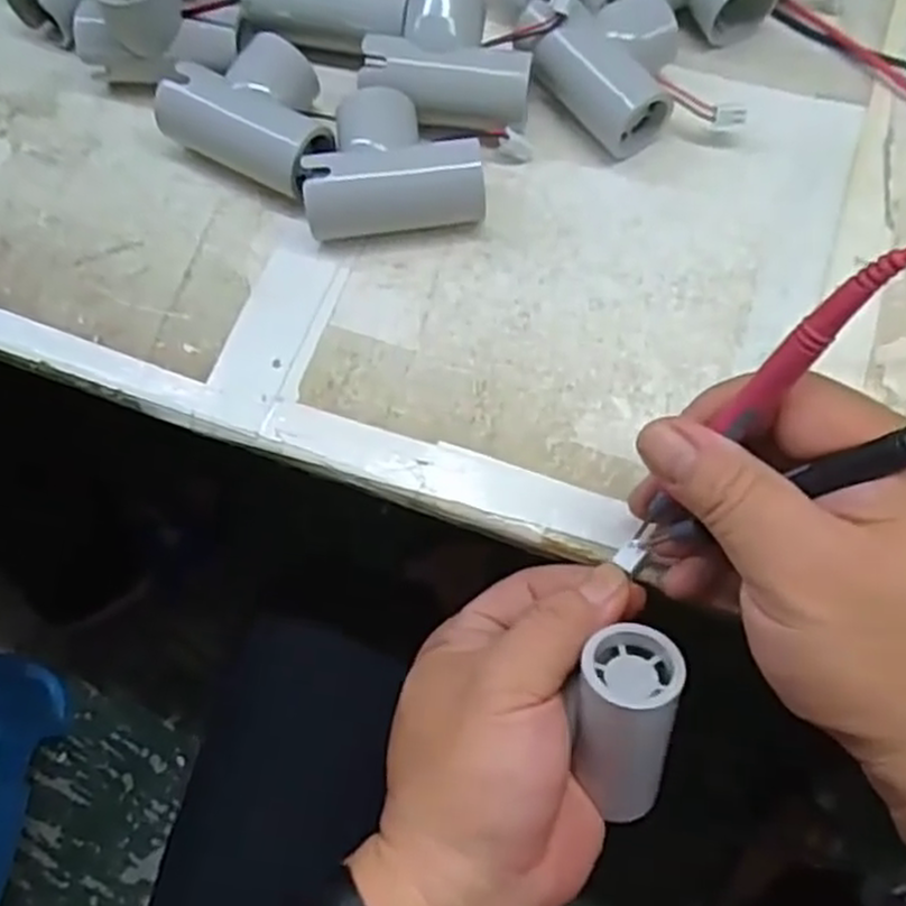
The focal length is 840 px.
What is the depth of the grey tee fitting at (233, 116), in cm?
36.7
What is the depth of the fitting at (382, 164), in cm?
35.9
